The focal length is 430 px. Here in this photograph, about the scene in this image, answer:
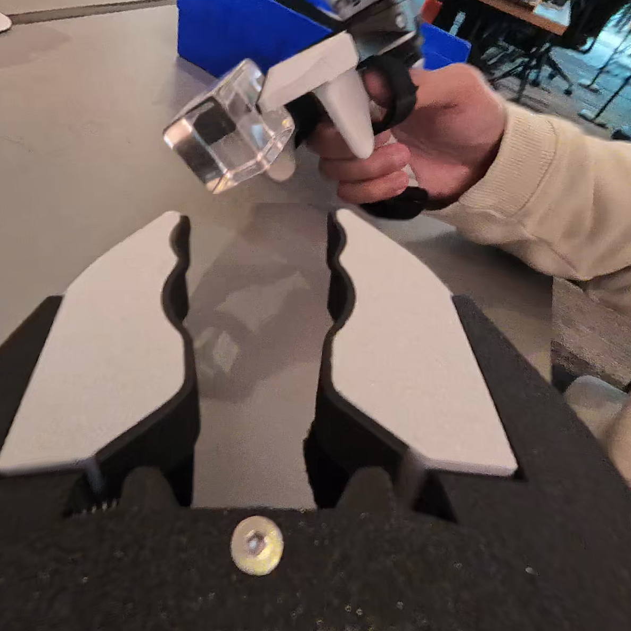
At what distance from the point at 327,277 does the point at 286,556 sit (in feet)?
0.853

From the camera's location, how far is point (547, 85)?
3.707 m

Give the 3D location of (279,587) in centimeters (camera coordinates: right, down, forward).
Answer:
(-0.4, 2.8, 5.1)

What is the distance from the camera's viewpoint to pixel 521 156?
0.301 metres

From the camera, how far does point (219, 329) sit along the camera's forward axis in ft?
0.813

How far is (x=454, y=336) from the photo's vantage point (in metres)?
0.088

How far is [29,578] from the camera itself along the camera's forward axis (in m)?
0.048

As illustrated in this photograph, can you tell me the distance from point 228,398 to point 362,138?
0.148 m

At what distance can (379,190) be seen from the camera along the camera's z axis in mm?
277

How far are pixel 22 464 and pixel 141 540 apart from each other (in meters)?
0.024

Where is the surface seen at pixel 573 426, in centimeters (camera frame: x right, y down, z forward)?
(3.8, 1.5, 7.5)

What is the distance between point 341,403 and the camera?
74mm

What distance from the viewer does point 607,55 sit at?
190.96 inches

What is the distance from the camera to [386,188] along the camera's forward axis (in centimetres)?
27.6

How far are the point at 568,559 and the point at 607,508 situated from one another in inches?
0.40

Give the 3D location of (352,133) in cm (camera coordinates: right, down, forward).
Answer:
(1.7, -8.9, 19.6)
